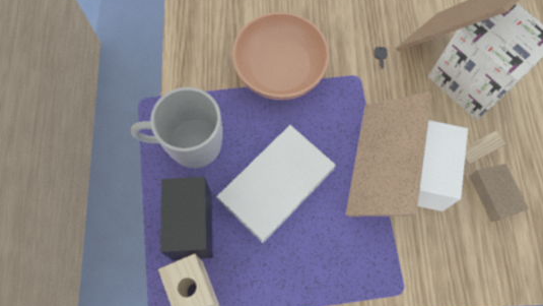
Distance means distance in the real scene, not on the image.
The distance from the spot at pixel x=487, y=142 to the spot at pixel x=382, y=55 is 21.3 cm.
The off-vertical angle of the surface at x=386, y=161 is 44°.
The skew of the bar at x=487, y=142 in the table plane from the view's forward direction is 60°.
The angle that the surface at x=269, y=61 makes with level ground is 0°.
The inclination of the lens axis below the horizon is 70°.
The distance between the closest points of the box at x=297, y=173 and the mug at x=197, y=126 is 4.5 cm.
